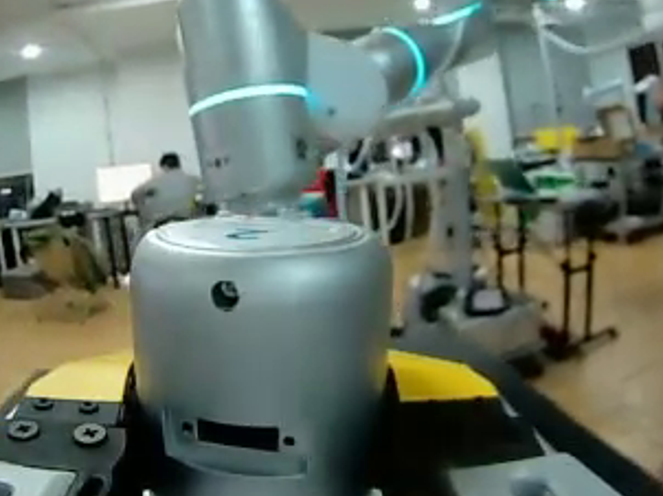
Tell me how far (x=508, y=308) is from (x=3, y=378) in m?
2.696

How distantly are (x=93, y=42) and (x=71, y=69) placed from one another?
531mm

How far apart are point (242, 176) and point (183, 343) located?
27.1 cm

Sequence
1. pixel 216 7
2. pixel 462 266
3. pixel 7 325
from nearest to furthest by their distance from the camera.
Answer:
pixel 216 7 < pixel 462 266 < pixel 7 325

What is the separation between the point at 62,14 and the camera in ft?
10.096

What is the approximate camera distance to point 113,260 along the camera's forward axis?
4402mm

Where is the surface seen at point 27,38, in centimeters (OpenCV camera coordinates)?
(-282.4, -186.1, 332.7)

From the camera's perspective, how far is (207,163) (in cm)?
34.7

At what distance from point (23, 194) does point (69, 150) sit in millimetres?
766

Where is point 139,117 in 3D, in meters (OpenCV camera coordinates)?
(-1.987, -1.318, 4.392)

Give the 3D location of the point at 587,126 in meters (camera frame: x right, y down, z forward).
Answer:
(2.757, -1.141, 4.302)

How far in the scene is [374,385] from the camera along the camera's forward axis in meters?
0.086

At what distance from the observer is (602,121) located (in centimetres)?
363.8

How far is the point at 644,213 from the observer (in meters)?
3.624

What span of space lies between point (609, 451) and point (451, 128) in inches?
76.59

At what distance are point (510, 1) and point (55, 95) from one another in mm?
5006

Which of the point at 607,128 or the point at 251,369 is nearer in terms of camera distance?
the point at 251,369

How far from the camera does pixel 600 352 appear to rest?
1.912m

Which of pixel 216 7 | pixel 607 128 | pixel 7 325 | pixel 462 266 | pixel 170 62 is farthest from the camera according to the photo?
pixel 170 62

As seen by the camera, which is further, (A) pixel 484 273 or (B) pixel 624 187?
(B) pixel 624 187

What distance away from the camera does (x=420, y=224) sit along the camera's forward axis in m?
4.899

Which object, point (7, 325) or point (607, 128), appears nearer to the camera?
point (7, 325)

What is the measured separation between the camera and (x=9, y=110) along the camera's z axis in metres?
4.100
